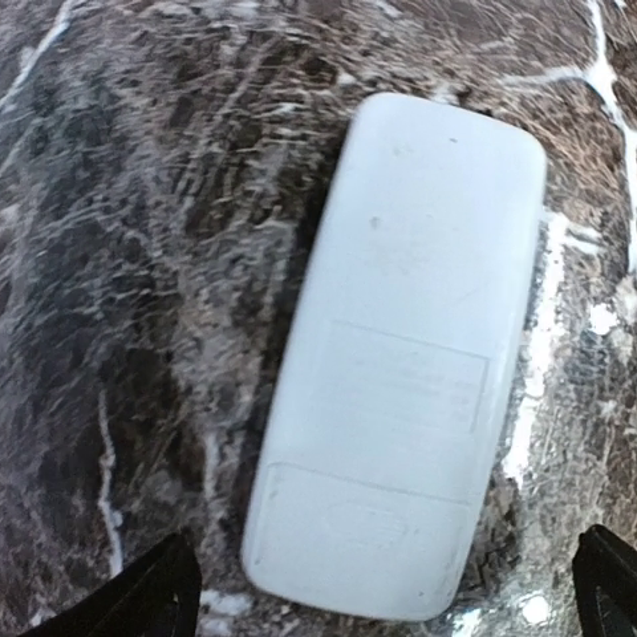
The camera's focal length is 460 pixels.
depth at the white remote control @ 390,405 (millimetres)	100
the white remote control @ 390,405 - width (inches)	2.1
